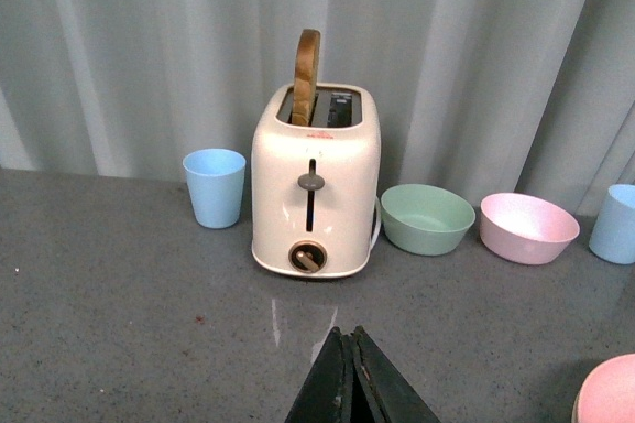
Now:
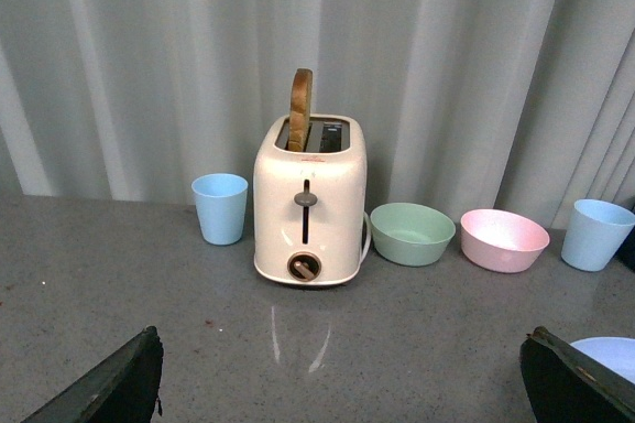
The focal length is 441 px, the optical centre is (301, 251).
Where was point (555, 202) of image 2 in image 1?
[582, 186]
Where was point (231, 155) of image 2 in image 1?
[227, 129]
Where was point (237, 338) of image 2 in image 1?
[231, 338]
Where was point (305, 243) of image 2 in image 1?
[309, 231]
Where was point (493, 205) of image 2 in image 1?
[515, 188]
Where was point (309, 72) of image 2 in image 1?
[317, 33]
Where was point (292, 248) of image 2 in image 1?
[294, 236]
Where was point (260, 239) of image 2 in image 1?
[258, 225]
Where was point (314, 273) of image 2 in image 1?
[318, 264]
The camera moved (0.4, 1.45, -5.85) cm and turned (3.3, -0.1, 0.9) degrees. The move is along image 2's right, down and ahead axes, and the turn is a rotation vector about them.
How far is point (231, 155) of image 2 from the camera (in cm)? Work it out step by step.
Match in image 1: (227, 129)
Lens distortion: small
With the camera's turn undone = (227, 129) rotated by (-3.3, 0.1, -0.9) degrees = (227, 157)
Shift in x = 227 - 231 = -4 px, too small to triangulate
Depth by eye: about 70.4 cm
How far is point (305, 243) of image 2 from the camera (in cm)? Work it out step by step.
Match in image 1: (309, 231)
Lens distortion: small
With the camera's turn undone = (309, 231) rotated by (-3.3, 0.1, -0.9) degrees = (310, 256)
Shift in y = 256 - 243 = 13 px
Pixels from centre = 256 - 251 = 5 px
Depth = (focal length * move down - pixels from centre * move ahead) / shift = (441 * 1.45 - 5 * (-5.85)) / 13 = (639.45 - (-29.25)) / 13 = 668.7 / 13 = 51.4 cm
